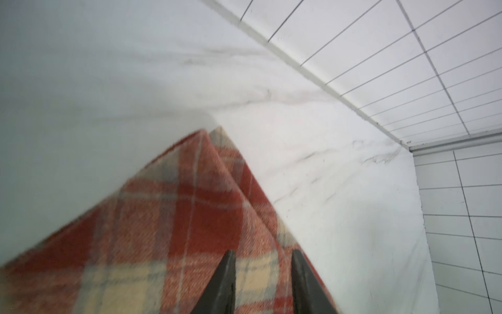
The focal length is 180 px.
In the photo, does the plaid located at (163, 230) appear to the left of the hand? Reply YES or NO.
YES
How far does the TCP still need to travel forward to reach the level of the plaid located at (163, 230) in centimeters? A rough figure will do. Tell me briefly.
About 3cm, forward only.
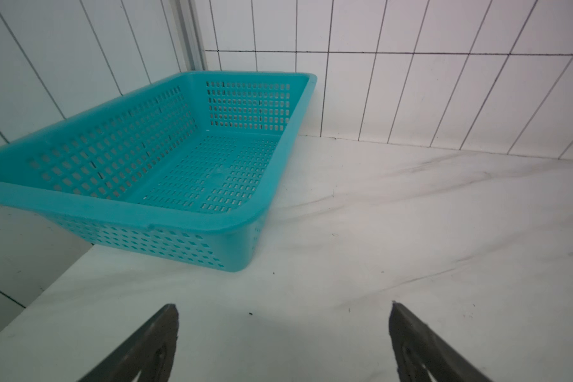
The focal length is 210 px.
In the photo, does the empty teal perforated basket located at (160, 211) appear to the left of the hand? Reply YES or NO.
YES
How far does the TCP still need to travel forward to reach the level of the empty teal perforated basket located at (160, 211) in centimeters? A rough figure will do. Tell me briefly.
About 4cm, forward only.
